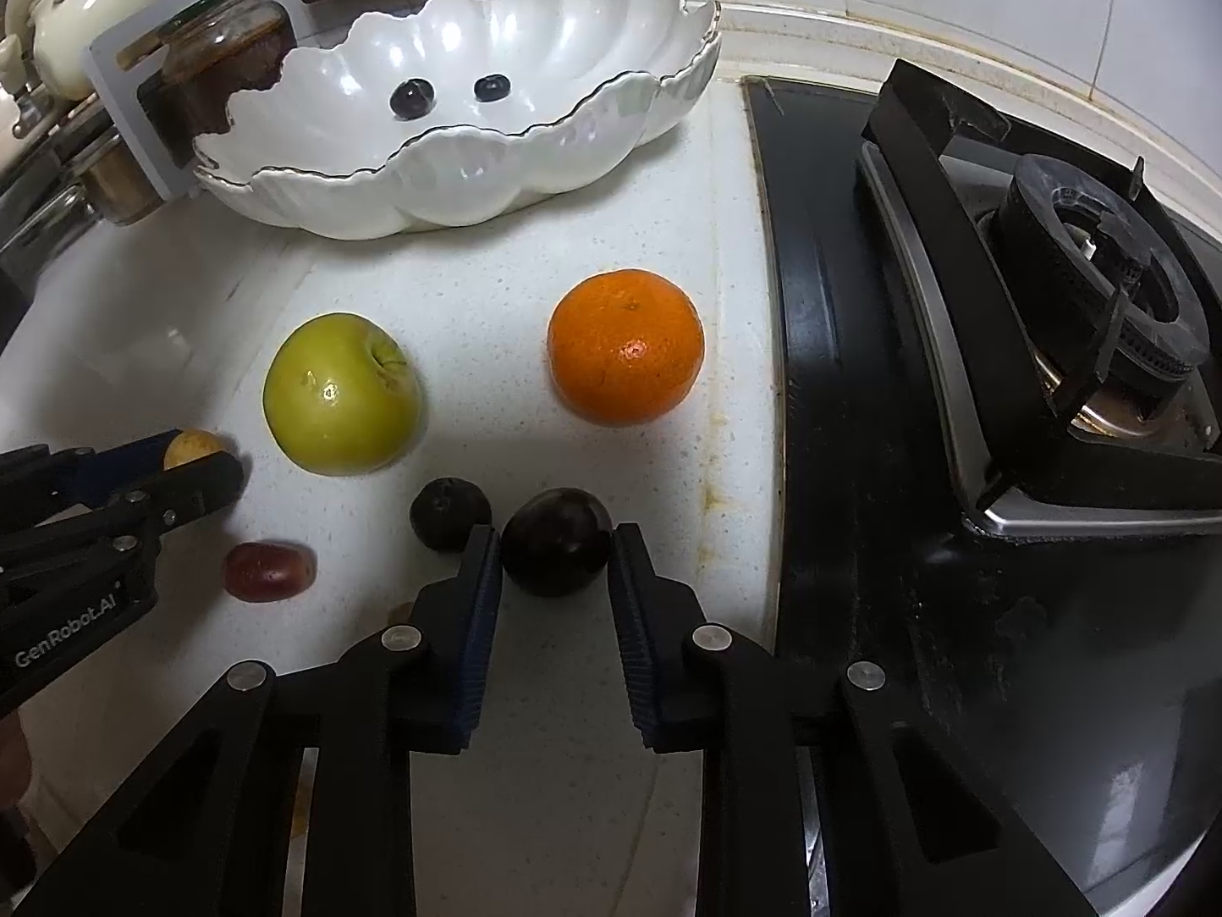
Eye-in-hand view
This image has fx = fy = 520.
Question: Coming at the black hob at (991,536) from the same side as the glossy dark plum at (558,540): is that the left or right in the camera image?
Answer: left

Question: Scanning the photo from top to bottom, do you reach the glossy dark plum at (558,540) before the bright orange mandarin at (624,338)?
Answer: no

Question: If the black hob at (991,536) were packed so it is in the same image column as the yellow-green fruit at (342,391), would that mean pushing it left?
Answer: yes

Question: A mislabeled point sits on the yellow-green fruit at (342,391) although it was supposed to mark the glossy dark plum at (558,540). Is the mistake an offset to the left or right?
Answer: left

